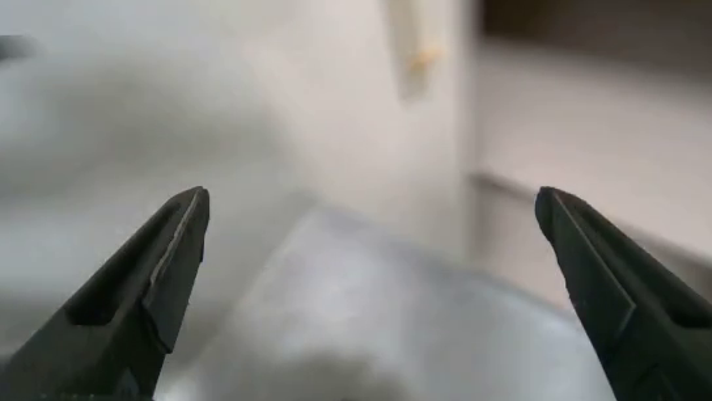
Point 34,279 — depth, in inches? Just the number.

23.9

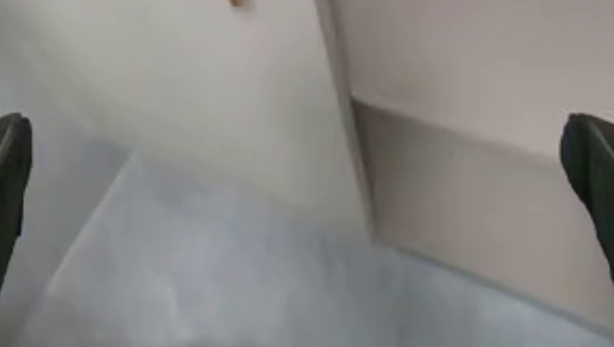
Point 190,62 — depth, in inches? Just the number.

22.9

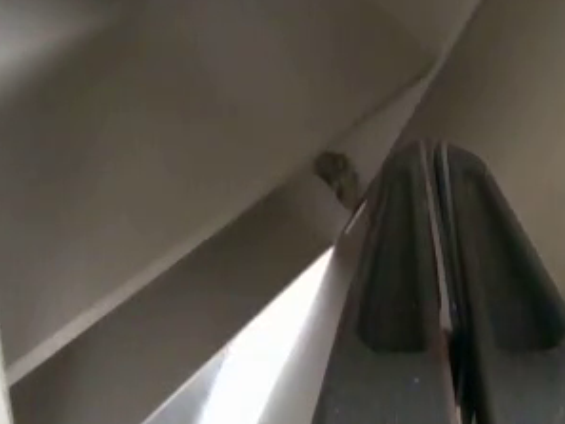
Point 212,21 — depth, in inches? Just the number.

17.8

